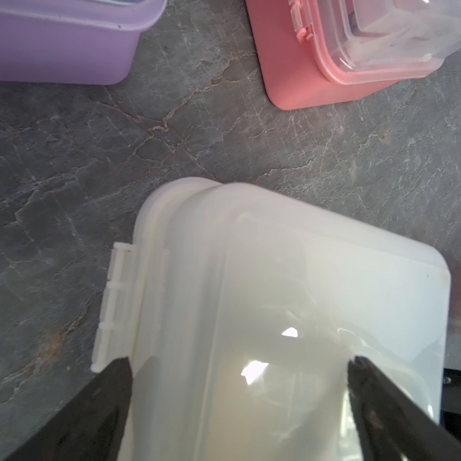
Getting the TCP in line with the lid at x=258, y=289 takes 0.8 cm right and 3.2 cm up.
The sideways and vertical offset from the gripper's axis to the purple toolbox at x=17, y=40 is 9.5 cm left and 10.5 cm up.
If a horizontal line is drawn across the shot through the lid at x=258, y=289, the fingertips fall below it.
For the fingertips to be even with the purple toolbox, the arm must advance 7.3 cm.
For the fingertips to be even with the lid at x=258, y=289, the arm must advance 0.6 cm.
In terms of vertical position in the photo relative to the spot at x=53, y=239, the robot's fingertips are further down.
